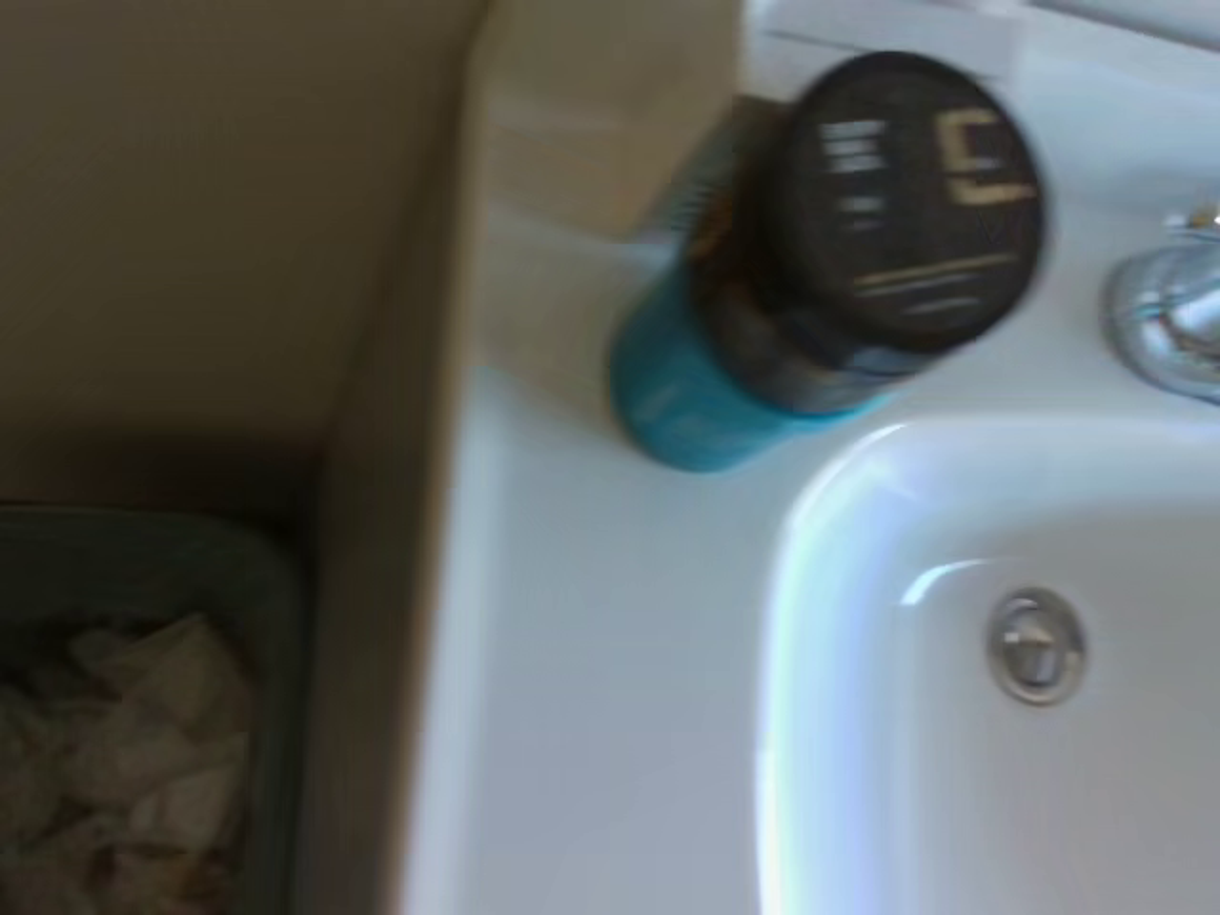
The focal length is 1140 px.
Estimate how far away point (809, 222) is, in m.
0.225
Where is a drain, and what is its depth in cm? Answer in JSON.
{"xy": [1036, 637], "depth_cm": 51.2}
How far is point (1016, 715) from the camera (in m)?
0.500
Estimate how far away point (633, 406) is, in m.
0.311
